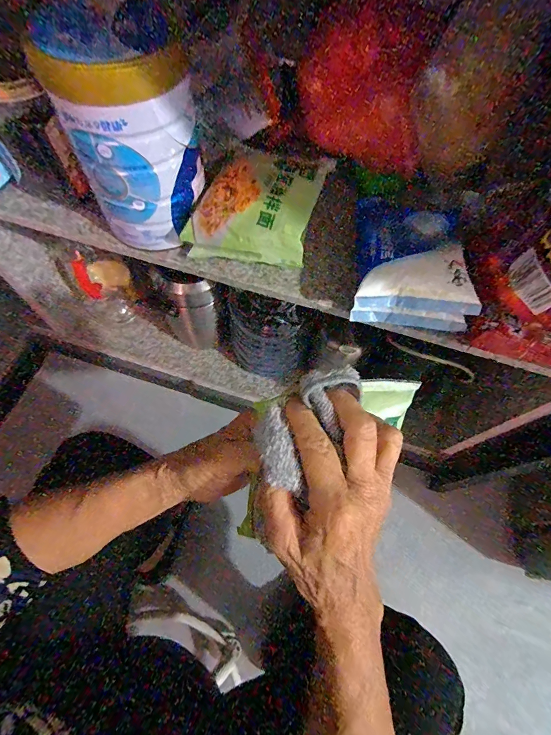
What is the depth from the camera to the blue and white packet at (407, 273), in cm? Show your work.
Edges: (413, 210), (414, 328)
Physical size across the line of sight: about 13.1 cm
Size in the image = sqrt((414 - 413)^2 + (328 - 210)^2) = 118 px
Focal length: about 360 px
Depth = focal length * physical size / size in the image = 360 * 13.1 / 118 = 40.0 cm
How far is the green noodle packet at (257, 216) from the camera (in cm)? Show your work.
Edges: (180, 233), (304, 251)
Physical size across the line of sight: about 14.2 cm
Size in the image = sqrt((304 - 180)^2 + (251 - 233)^2) = 125 px
Depth = focal length * physical size / size in the image = 360 * 14.2 / 125 = 40.9 cm
